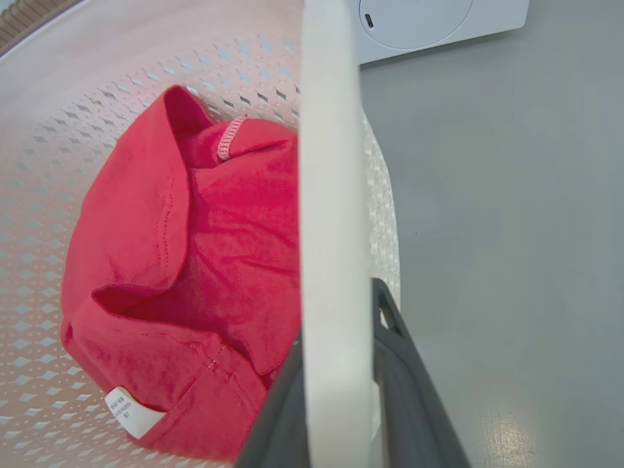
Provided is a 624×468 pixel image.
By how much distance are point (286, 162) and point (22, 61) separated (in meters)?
0.14

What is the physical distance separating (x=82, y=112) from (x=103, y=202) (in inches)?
2.33

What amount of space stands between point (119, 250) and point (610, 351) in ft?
0.84

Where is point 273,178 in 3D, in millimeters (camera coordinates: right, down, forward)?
(-19, -28, 165)

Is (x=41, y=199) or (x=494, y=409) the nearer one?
(x=494, y=409)

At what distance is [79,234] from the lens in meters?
0.20

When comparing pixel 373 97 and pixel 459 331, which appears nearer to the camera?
pixel 459 331

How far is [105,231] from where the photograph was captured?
0.19m

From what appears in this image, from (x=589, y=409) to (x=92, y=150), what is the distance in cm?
33.0

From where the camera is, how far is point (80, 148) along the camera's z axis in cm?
22.6

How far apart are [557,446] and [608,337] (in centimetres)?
6.0

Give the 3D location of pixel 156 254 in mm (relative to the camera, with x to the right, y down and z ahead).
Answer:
(-80, 11, 174)

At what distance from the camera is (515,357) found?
157mm

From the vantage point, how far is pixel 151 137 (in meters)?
0.18

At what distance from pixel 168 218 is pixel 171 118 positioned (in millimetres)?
53

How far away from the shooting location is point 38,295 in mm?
241

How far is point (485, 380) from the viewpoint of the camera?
0.533 feet

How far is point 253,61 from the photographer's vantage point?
14.7cm

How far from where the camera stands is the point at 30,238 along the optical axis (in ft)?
0.78

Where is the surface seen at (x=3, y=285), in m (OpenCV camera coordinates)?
(-0.206, 0.034, 0.228)
